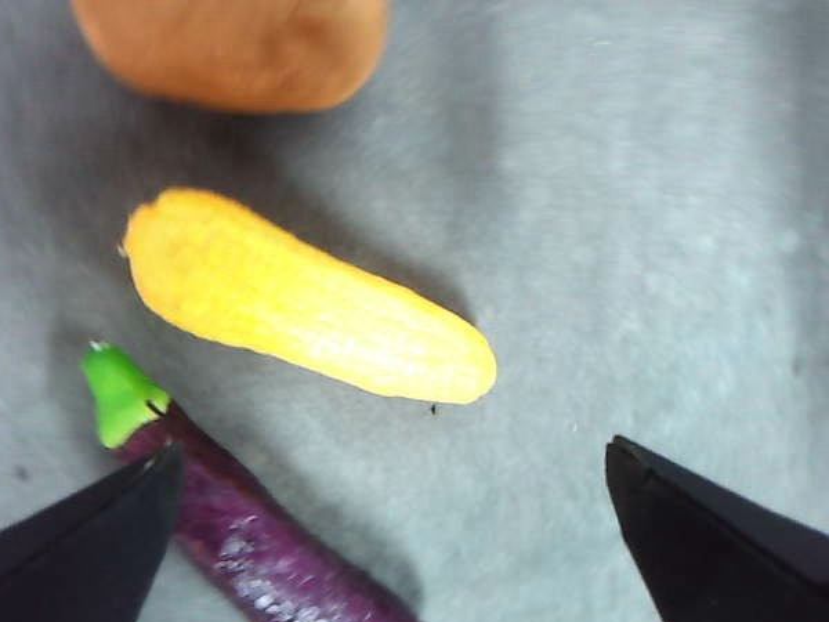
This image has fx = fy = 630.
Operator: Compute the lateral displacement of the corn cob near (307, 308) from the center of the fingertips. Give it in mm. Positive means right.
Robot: -29
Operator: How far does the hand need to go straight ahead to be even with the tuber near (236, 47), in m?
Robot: 0.08
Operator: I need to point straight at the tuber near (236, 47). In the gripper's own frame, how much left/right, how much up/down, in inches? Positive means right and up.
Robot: [-2, 3]
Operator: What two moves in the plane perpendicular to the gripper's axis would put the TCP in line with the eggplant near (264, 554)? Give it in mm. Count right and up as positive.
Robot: [-43, -67]
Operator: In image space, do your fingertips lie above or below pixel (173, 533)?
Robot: above
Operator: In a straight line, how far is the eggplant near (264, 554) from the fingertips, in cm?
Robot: 9
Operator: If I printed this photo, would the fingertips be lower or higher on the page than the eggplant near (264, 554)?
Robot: higher
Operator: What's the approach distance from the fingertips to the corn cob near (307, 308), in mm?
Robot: 75
